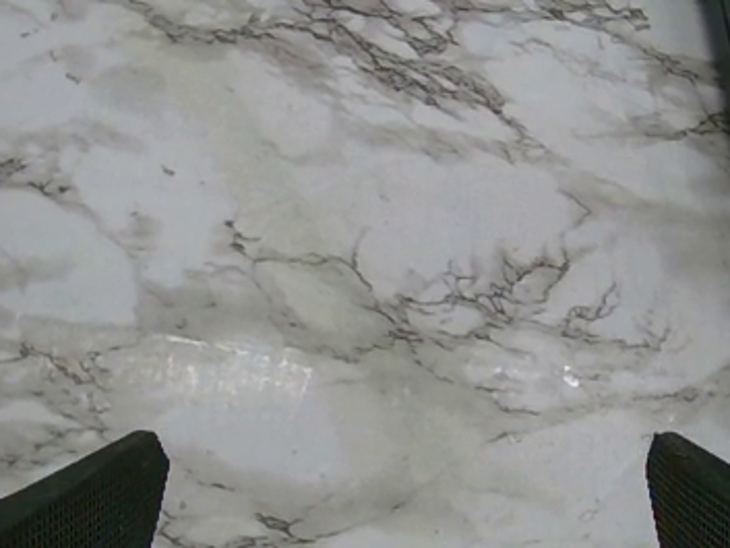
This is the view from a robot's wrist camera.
Q: Would you say the spot at pixel x=133, y=520 or the spot at pixel x=398, y=449 is farther from the camera?
A: the spot at pixel x=398, y=449
Q: how far the spot at pixel x=321, y=183 from the spot at pixel x=398, y=449
Round it.
A: 12 centimetres
Q: Which sits in front relative to the camera, the spot at pixel x=73, y=327 or the spot at pixel x=515, y=73?
A: the spot at pixel x=73, y=327
Q: Estimate the distance that separates the spot at pixel x=73, y=327 and the spot at pixel x=185, y=193. Round it.
A: 7 centimetres
